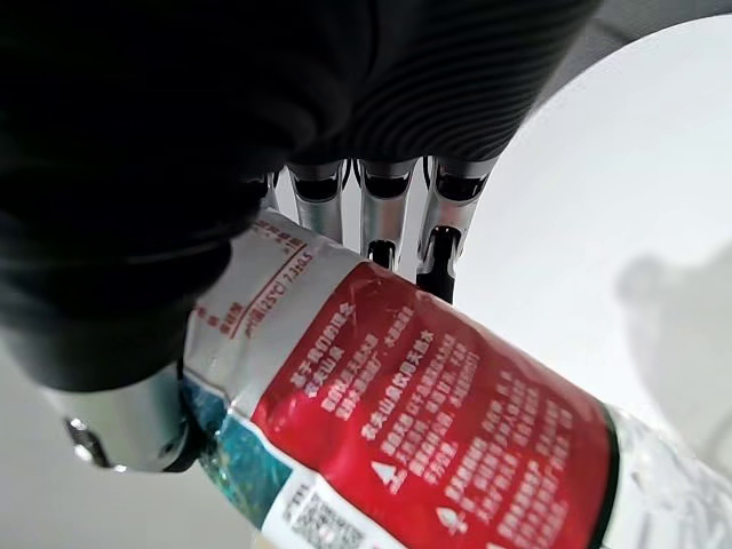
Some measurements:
Q: How far does the camera sit from point x=546, y=516? Tell me briefly.
A: Approximately 0.062 meters.
Q: How much is the distance from the labelled bottle located at x=435, y=423 to point x=189, y=374? Tell me briefly.
A: 0.052 meters or so.
